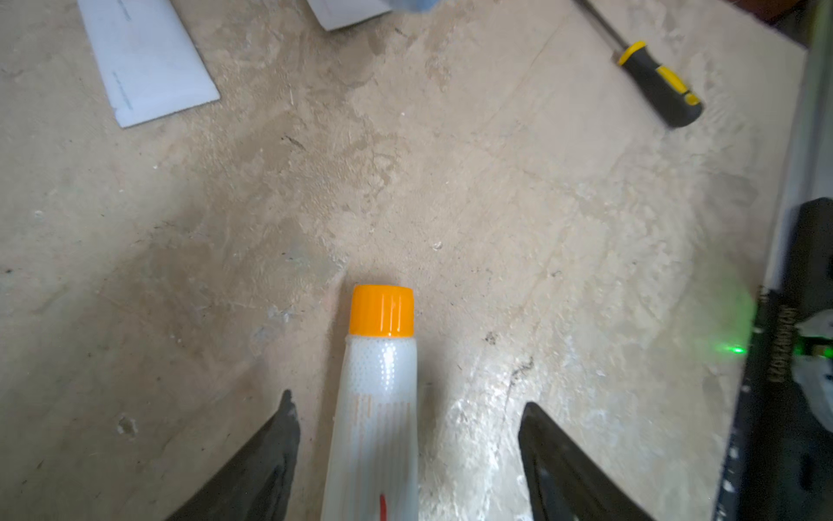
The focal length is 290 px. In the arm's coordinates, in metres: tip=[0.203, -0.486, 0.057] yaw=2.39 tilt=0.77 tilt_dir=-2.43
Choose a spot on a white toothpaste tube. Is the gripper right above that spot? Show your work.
White toothpaste tube: at (376, 406)
Spot straight below the gripper: (409, 410)
Error right in the picture: about -0.013 m
Error up in the picture: about 0.002 m
Picture right, in the arm's axes = (cos(yaw), sin(yaw)) = (cos(2.39), sin(2.39)) = (-0.731, 0.683)
Picture up, in the arm's axes = (-sin(yaw), cos(yaw)) = (-0.683, -0.731)
Move = error right * picture right + error up * picture up = -0.013 * (-0.731, 0.683) + 0.002 * (-0.683, -0.731) = (0.008, -0.010) m
New position = tip + move = (0.203, -0.486) + (0.008, -0.010) = (0.211, -0.496) m
Distance to move = sqrt(0.008^2 + (-0.010)^2) = 0.013 m
Lined up (within 0.02 m)? 0.013 < 0.02, so yes
